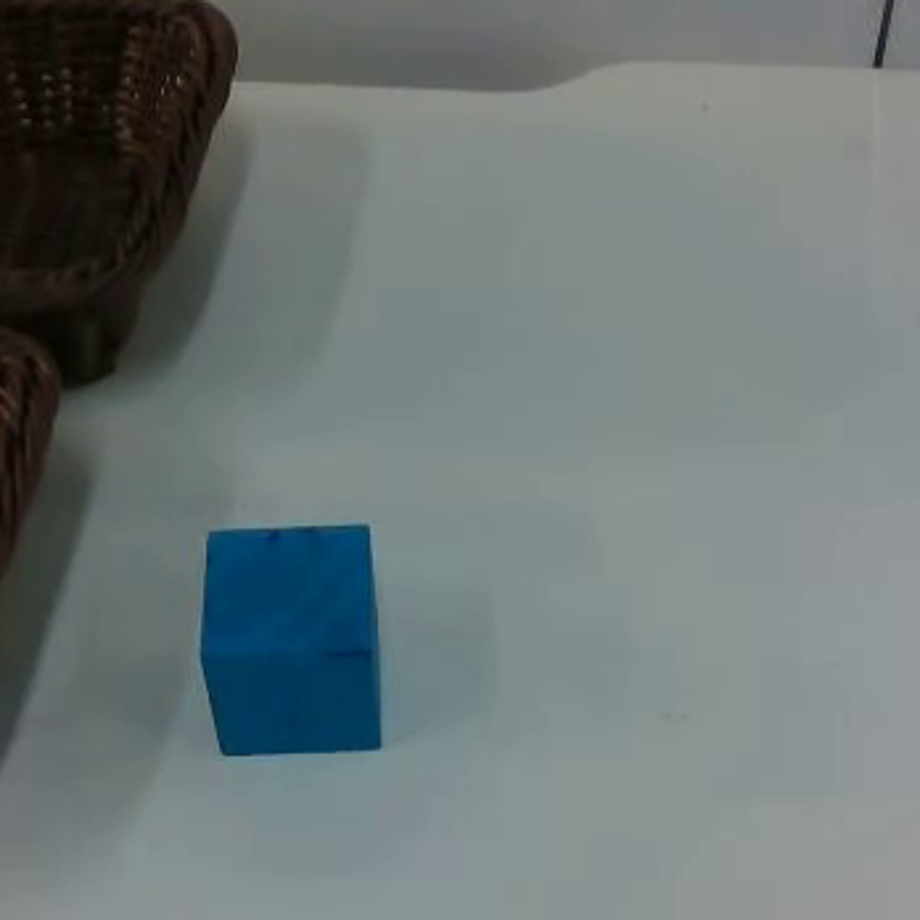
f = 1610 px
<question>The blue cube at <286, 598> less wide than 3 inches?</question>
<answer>yes</answer>
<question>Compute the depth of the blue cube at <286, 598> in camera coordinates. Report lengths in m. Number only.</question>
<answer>0.461</answer>
